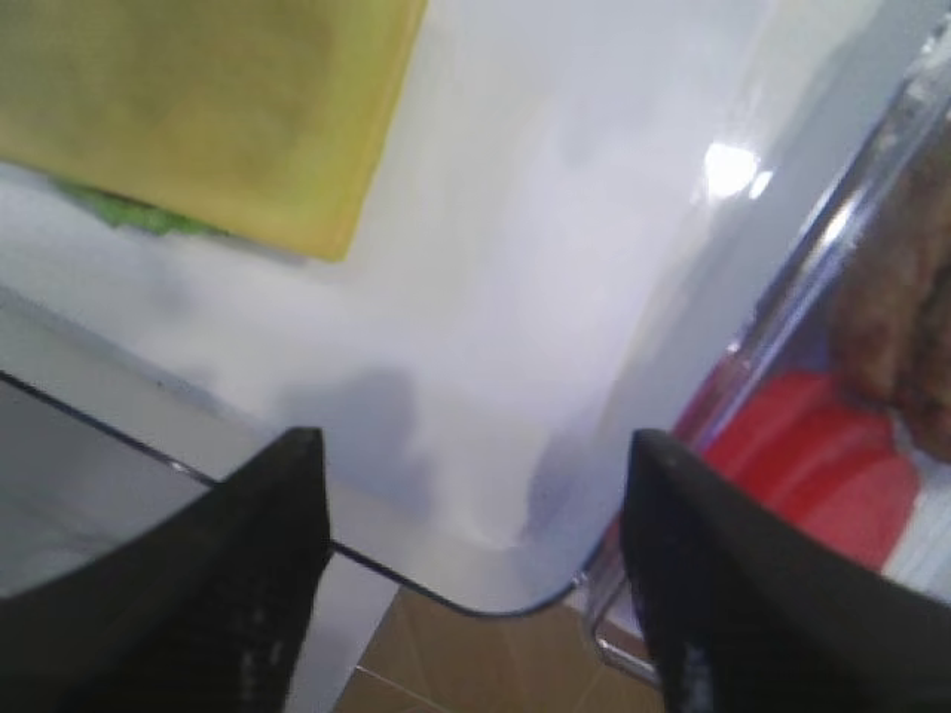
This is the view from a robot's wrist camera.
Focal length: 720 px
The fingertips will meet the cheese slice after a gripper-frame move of 2.2 inches left, 2.1 inches up and 3.0 inches forward.
